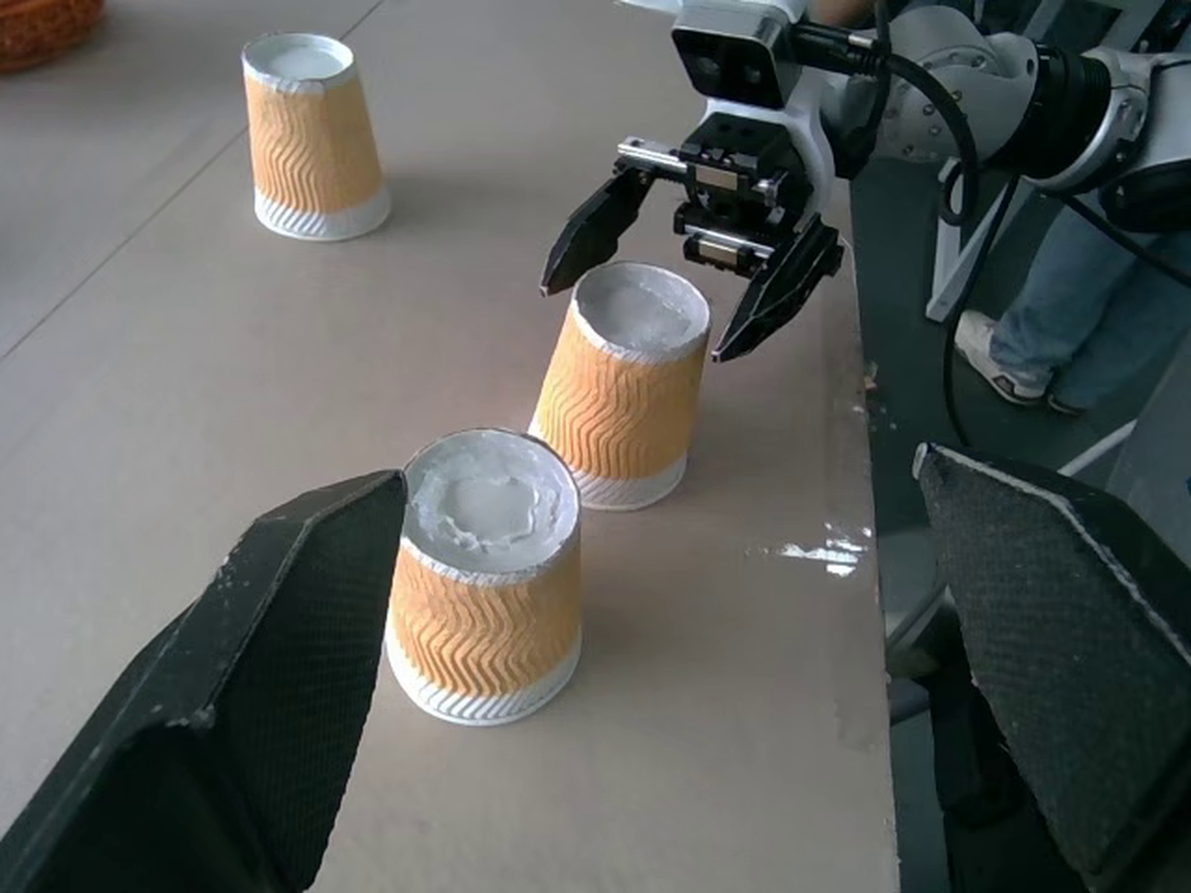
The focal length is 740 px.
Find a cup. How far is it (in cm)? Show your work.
Pixel: (317, 166)
Edge pixels: (251, 141), (372, 131)
Size in the image = sqrt((372 - 251)^2 + (141 - 131)^2) = 121 px
True size: about 5.8 cm
Distance = focal length * true size / size in the image = 740 * 5.8 / 121 = 35.5 cm
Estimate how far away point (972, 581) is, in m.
0.09
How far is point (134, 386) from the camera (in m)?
0.32
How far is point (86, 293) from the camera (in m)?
0.35
